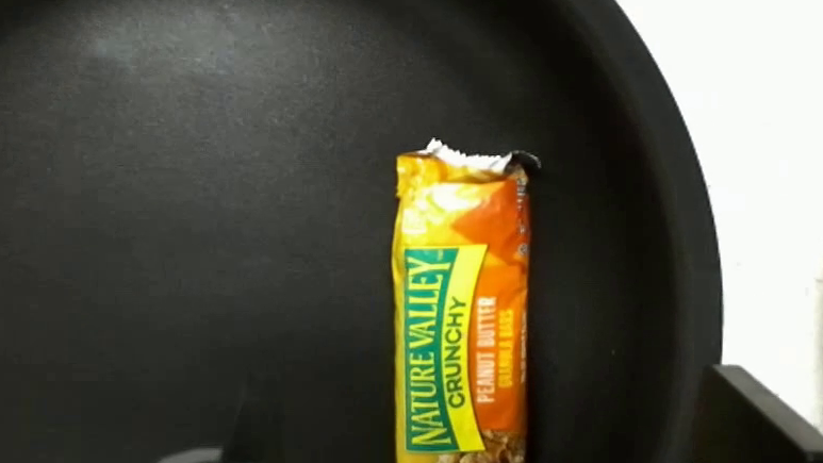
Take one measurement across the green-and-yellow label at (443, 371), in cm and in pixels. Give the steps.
True span ≈ 6.5 cm
Edges: (443, 451), (444, 248)
Span in pixels = sqrt((444 - 443)^2 + (451 - 248)^2) = 203 px
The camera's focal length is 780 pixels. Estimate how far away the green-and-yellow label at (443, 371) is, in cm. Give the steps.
Depth = focal length * true span / span in pixels = 780 * 6.5 / 203 = 25.0 cm
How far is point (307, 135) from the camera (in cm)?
24.4
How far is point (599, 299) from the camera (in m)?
0.24
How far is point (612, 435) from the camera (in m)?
0.24
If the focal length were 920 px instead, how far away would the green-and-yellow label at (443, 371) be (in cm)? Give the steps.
Depth = focal length * true span / span in pixels = 920 * 6.5 / 203 = 29.5 cm
